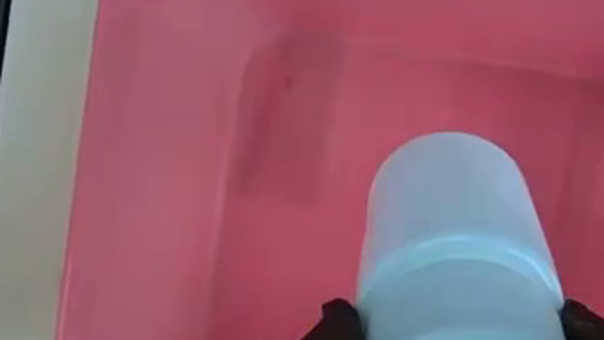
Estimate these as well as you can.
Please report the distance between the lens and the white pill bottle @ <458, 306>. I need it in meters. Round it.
Roughly 0.08 meters
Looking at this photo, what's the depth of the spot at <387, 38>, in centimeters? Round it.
Roughly 21 centimeters
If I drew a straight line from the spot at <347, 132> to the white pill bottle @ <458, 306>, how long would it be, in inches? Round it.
Roughly 5 inches
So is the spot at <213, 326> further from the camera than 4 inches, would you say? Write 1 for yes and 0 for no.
1
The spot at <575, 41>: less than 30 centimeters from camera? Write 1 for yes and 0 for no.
1
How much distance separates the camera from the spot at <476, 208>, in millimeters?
Roughly 101 millimeters
